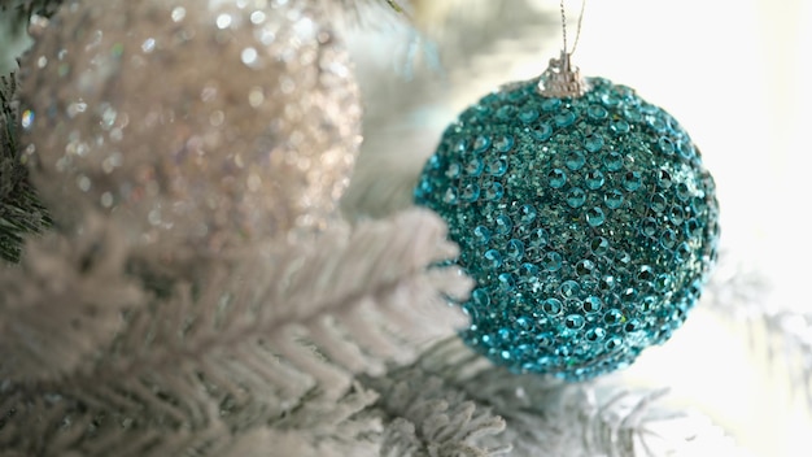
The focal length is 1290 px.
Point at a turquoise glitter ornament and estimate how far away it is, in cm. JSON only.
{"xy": [573, 223], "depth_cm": 32.7}
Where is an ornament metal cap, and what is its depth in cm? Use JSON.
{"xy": [562, 79], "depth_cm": 34.7}
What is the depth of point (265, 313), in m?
0.249
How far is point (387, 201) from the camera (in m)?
0.447
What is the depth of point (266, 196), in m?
0.284
